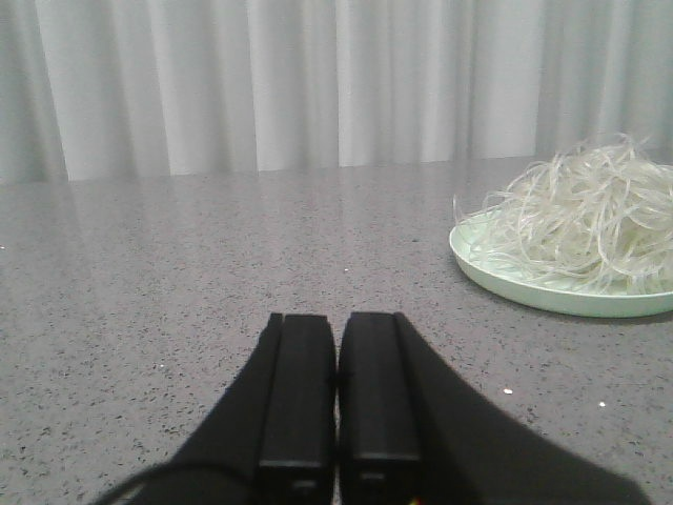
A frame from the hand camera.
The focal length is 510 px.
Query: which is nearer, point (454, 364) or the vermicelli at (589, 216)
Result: point (454, 364)
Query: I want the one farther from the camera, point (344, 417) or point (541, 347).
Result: point (541, 347)
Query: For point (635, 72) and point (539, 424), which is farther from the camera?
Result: point (635, 72)
